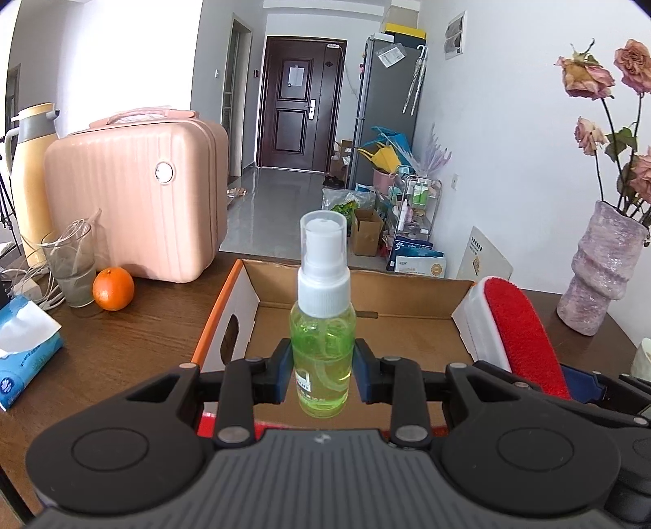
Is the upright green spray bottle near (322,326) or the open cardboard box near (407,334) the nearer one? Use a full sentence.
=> Depth-wise, of the upright green spray bottle near (322,326) and the open cardboard box near (407,334), the nearer is the upright green spray bottle.
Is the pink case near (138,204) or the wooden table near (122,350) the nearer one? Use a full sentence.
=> Depth-wise, of the pink case near (138,204) and the wooden table near (122,350), the nearer is the wooden table.
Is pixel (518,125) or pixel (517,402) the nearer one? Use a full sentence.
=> Depth-wise, of pixel (518,125) and pixel (517,402), the nearer is pixel (517,402).
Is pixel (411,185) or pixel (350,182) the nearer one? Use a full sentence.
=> Depth-wise, of pixel (411,185) and pixel (350,182), the nearer is pixel (411,185).
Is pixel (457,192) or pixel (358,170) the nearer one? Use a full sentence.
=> Depth-wise, of pixel (457,192) and pixel (358,170), the nearer is pixel (457,192).
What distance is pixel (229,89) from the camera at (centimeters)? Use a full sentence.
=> The camera's distance to pixel (229,89) comes out to 302.0 cm.
